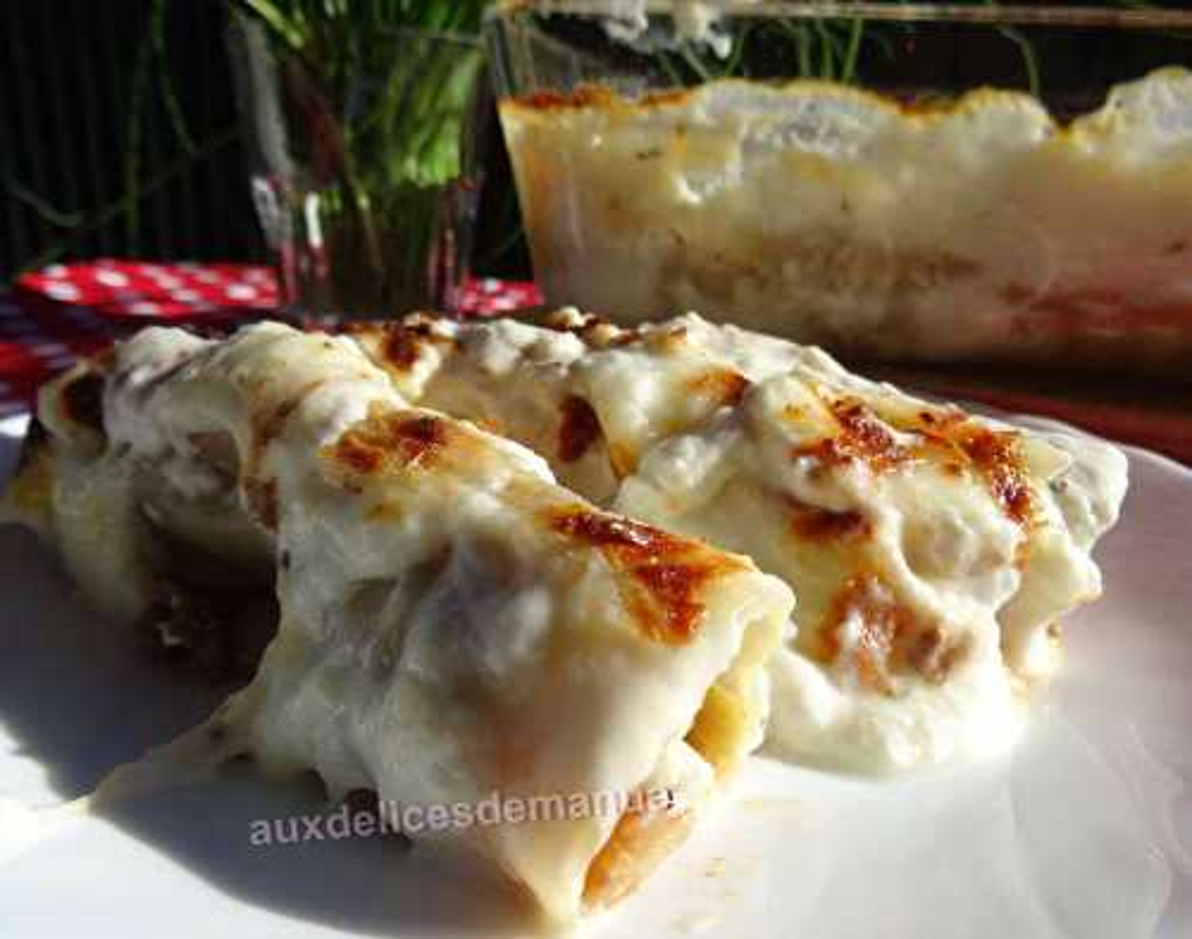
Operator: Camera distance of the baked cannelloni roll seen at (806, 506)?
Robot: 0.23 metres
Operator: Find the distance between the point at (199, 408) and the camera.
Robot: 0.24 metres
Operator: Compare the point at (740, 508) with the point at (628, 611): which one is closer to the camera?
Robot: The point at (628, 611)
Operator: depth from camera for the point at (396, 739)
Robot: 0.20 metres
